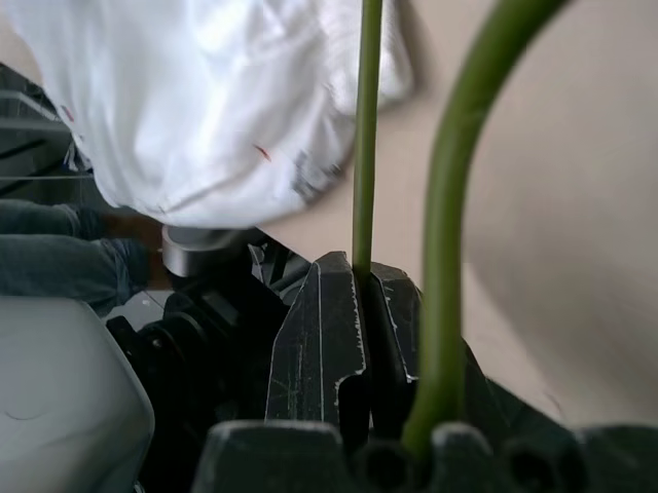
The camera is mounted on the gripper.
Find the distance between the spot at pixel 397,297 and the camera. (in centimeters) Format: JSON
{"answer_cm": 7.0}
Q: distance between the spot at pixel 33,33 and the spot at pixel 110,448? (in centimeters) Format: JSON
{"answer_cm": 30.2}
Please tell me the depth of the spot at pixel 118,327 as seen from the camera. (in centimeters) Format: JSON
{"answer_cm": 29.9}
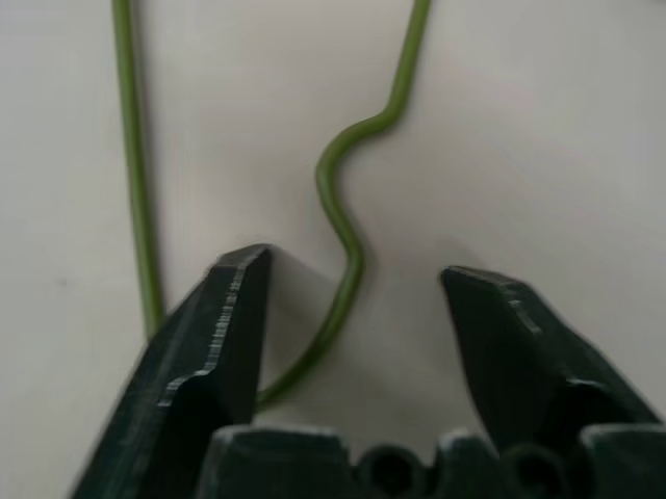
Find the distance between the spot at pixel 113,17 and the camera. (in centimeters) Format: JSON
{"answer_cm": 10.1}
Q: distance between the spot at pixel 156,355 and the spot at pixel 105,20? (in centimeters) Format: JSON
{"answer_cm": 8.8}
Please tell me the depth of the spot at pixel 307,256 as seen from the camera. (in centimeters) Format: JSON
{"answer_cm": 10.2}
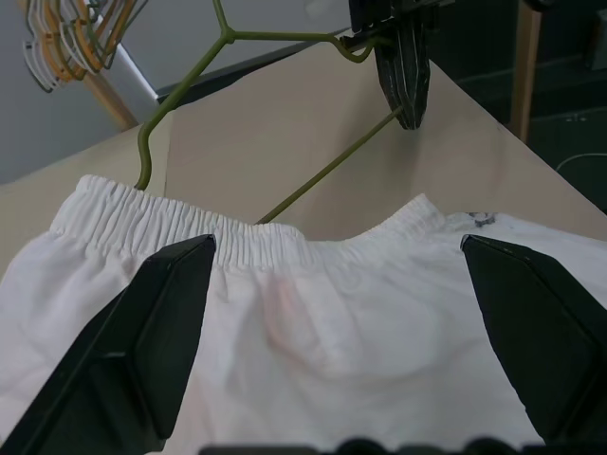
Find the distance between the spot at pixel 45,31 and the camera. (in centimeters) Format: JSON
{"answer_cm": 49.2}
Q: distance between the spot at pixel 534,281 and the spot at pixel 140,404? (in centimeters) Format: JSON
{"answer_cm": 7.8}
Please tell me the depth of the spot at pixel 435,137 as seen from the camera. (in centimeters) Format: JSON
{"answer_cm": 37.6}
